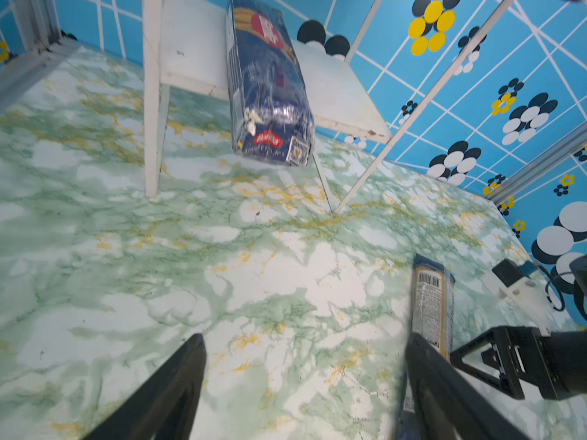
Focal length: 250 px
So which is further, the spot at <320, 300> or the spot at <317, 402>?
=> Between the spot at <320, 300> and the spot at <317, 402>, the more distant from the lens is the spot at <320, 300>.
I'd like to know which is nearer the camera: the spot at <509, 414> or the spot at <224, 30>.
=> The spot at <509, 414> and the spot at <224, 30> differ in depth, and the closer of them is the spot at <224, 30>.
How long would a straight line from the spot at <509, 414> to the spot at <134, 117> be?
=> Between the spot at <509, 414> and the spot at <134, 117>, the distance is 68.8 cm.
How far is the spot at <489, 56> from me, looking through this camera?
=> The distance between the camera and the spot at <489, 56> comes out to 49.0 cm.
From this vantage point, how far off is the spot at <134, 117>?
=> The scene depth at the spot at <134, 117> is 37.9 cm.
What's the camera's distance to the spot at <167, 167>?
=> Measured from the camera, the spot at <167, 167> is 35.6 cm away.
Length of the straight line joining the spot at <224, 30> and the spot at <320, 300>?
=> Taking depth into account, the spot at <224, 30> and the spot at <320, 300> are 34.4 cm apart.
